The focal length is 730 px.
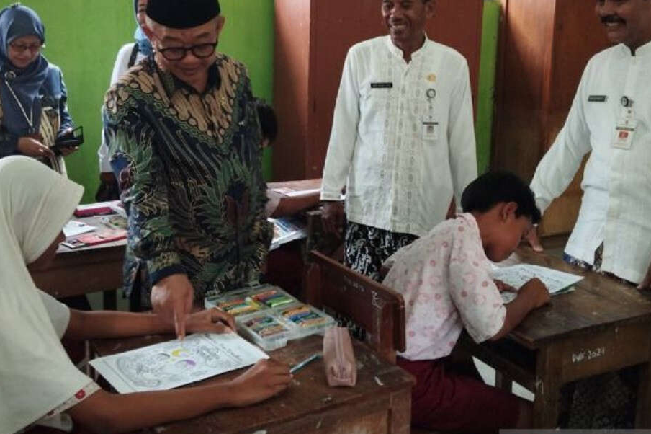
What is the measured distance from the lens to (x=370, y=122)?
2672 millimetres

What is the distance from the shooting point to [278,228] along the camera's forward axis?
10.0 ft

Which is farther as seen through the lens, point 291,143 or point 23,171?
point 291,143

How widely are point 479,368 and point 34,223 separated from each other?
2.40 meters

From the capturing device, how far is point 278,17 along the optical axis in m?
4.73

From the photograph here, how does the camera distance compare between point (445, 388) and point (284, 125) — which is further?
point (284, 125)

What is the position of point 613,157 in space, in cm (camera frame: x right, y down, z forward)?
(84, -17, 215)

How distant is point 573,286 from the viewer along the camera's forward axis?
6.96ft

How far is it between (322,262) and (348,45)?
9.14 feet

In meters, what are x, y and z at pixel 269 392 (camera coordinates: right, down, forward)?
(-0.10, 0.32, 1.37)

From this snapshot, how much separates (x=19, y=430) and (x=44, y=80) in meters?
2.55

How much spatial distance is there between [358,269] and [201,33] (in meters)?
1.32

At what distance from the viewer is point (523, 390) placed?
3.23 m

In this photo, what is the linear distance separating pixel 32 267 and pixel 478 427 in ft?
3.75

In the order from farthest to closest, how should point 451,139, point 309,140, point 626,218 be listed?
1. point 309,140
2. point 451,139
3. point 626,218

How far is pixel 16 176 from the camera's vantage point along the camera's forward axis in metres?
1.40

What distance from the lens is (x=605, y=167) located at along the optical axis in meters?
2.19

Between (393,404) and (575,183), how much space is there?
4.38 metres

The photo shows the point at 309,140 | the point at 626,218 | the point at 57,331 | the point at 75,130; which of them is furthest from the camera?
the point at 309,140

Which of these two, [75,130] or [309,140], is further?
[309,140]

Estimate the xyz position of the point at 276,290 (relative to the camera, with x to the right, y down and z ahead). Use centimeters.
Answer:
(-13, 19, 189)

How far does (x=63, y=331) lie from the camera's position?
1.67 meters

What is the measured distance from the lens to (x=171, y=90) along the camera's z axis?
67.2 inches
